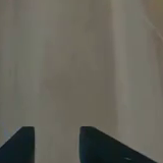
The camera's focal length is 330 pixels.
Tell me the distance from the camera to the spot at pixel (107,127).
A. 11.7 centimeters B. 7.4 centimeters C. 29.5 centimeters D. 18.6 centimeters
D. 18.6 centimeters
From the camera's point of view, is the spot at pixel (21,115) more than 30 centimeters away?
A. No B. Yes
A. No
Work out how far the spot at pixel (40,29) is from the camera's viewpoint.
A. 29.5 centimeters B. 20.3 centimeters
B. 20.3 centimeters
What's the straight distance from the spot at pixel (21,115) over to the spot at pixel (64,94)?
2.7 centimeters.
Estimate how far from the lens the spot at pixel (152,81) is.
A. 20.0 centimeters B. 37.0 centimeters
A. 20.0 centimeters
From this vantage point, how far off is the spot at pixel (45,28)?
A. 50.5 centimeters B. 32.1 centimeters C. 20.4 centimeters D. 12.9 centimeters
C. 20.4 centimeters
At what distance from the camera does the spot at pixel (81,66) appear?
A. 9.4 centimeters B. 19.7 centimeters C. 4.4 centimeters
B. 19.7 centimeters
